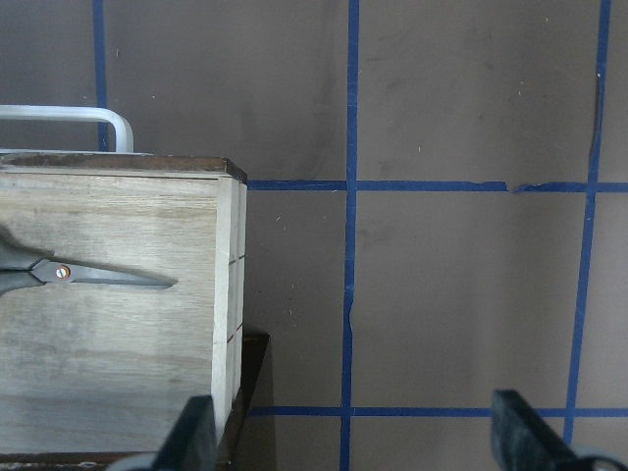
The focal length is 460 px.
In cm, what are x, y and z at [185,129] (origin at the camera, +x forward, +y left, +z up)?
(44.3, 12.6, 10.5)

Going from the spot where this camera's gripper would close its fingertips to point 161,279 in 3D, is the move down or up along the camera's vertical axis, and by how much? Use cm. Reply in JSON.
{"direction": "up", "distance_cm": 2.6}

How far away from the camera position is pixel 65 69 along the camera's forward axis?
17.14 inches

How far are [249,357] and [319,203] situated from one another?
0.529 feet

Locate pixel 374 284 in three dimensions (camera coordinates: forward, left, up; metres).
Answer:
(0.464, -0.060, -0.048)

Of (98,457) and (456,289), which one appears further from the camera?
(456,289)

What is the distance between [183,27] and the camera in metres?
0.429

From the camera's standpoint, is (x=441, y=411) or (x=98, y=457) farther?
(x=441, y=411)

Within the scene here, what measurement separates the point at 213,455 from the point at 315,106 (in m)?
0.356

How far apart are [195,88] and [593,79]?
0.381 metres

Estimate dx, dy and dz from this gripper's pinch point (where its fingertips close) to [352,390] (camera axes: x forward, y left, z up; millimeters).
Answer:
(320, -27, -103)

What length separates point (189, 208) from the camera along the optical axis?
342mm

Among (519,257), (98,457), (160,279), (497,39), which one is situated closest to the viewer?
(98,457)

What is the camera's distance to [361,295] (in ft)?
1.527

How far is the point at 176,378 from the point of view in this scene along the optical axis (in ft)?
1.136

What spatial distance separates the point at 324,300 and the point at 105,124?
27.7 centimetres

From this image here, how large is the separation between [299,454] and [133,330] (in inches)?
9.87

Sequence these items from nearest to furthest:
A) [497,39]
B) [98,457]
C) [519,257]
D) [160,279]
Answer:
1. [98,457]
2. [160,279]
3. [497,39]
4. [519,257]

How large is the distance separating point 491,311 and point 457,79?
233mm

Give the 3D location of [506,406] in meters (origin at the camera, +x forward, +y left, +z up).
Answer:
(0.133, -0.056, -0.050)

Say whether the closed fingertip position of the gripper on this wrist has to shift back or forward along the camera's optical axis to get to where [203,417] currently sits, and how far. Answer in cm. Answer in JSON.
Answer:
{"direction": "back", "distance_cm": 2.7}

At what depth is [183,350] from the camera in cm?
34.5

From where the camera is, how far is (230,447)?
0.915 feet

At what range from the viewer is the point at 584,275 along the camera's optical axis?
0.462 metres

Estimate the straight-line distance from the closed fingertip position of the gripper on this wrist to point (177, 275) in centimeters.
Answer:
21.9

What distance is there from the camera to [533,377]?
0.477m
